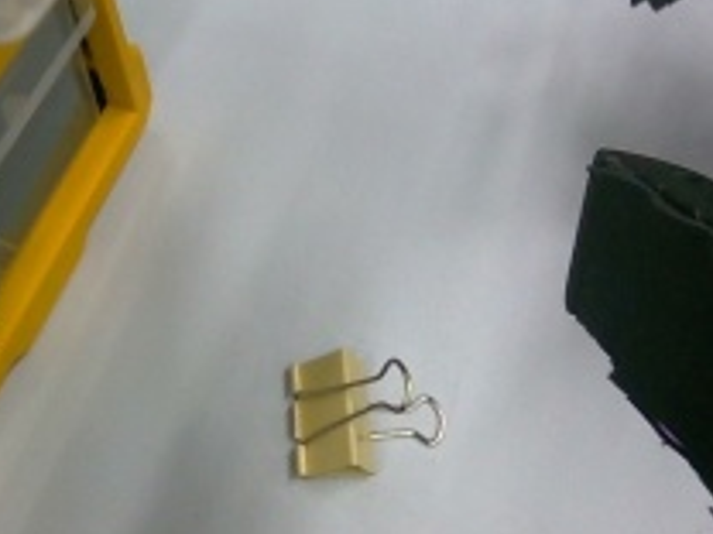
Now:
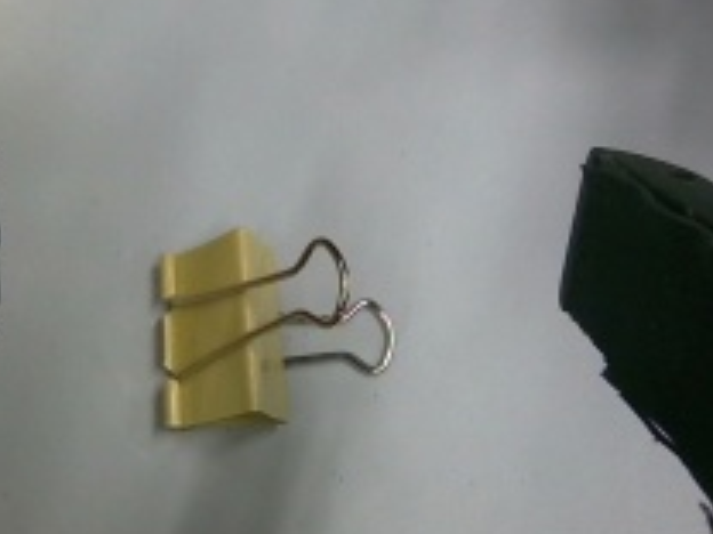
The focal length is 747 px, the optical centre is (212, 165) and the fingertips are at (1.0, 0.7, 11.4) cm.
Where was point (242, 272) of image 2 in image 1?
[345, 377]
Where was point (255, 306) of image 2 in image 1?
[353, 399]
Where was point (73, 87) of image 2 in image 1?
[227, 248]
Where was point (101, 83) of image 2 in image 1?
[245, 246]
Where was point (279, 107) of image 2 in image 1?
[366, 263]
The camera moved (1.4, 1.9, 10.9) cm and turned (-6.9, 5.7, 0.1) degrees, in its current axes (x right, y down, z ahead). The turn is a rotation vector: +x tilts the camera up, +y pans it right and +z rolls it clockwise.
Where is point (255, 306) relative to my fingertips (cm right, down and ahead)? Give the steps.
In image 1: (353, 399)
Lens distortion: small, but the point shifts too little to triangulate reliably
Depth ≈ 16.6 cm
Right of the camera = (x - centre x) · depth / focal length = (255 - 212) · 16.6 / 747 = 1.0 cm
Down from the camera = (y - centre y) · depth / focal length = (306 - 165) · 16.6 / 747 = 3.1 cm
Offset = (right, down, depth) - fingertips = (1.0, 3.1, 16.6) - (1.0, 0.7, 11.4) = (0.0, 2.4, 5.2) cm
Between the fingers? no
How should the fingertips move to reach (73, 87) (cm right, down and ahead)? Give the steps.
In image 1: (227, 248)
Lens distortion: small
Without the rotation = (227, 248) rotated by (6.9, -5.7, -0.1) degrees = (153, 158)
Shift in x = 153 - 73 = 80 px
Pixels from centre = 153 - 212 = -59 px
Depth = (focal length · move right - pixels from centre · move ahead) / shift = (747 · 1.4 - (-59) · 10.9) / 80 = (1045.8 - (-643.1)) / 80 = 1688.9 / 80 = 21.1 cm
Right of the camera = (x - centre x) · depth / focal length = (73 - 212) · 21.1 / 747 = -3.9 cm
Down from the camera = (y - centre y) · depth / focal length = (87 - 165) · 21.1 / 747 = -2.2 cm
Offset = (right, down, depth) - fingertips = (-3.9, -2.2, 21.1) - (1.0, 0.7, 11.4) = (-4.9, -2.9, 9.7) cm
Between the fingers? no
